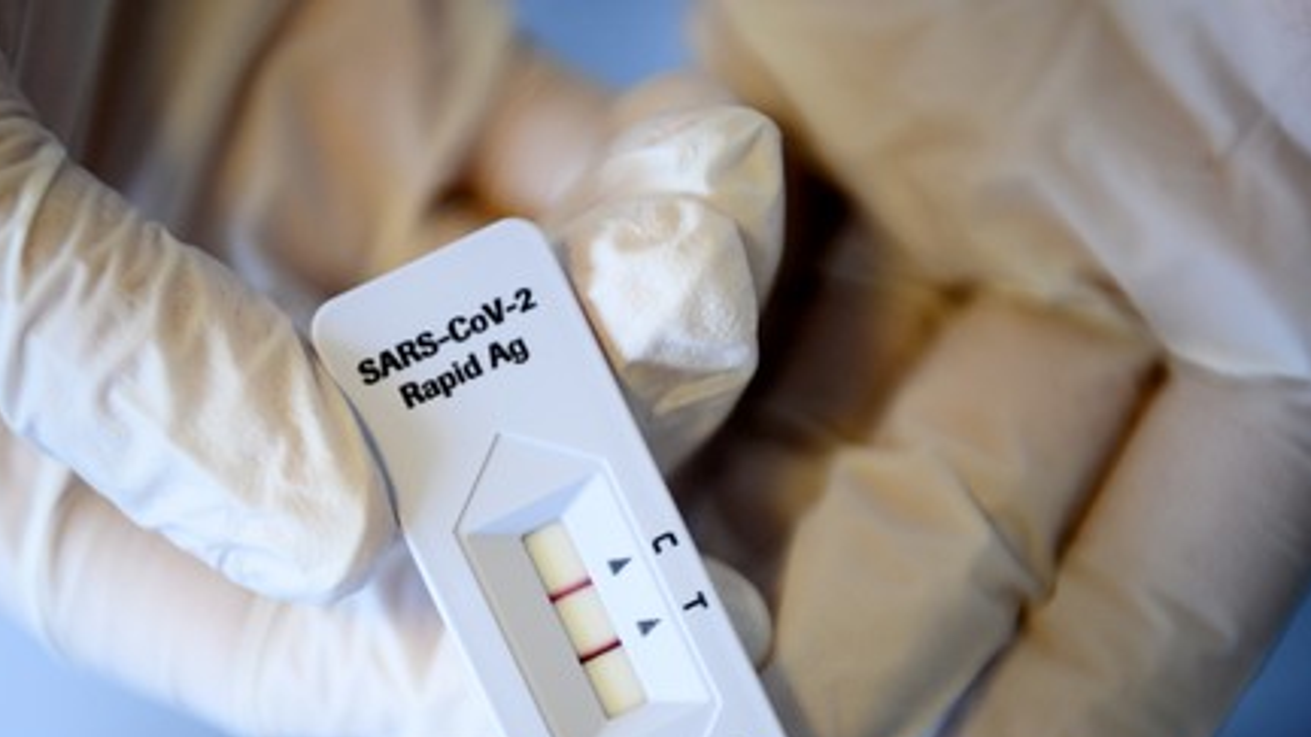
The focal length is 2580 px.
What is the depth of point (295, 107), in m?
0.240
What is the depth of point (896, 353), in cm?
23.4
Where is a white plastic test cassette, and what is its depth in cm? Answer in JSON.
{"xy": [614, 677], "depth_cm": 19.5}
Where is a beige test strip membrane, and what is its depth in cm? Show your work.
Position in the image: (584, 620)
Edge pixels: (541, 529), (629, 711)
Size in the image = sqrt((629 - 541)^2 + (711 - 529)^2) = 202 px
Real size: about 1.5 cm
Depth = focal length * real size / size in the image = 2580 * 1.5 / 202 = 19.2 cm
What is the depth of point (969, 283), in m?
0.233
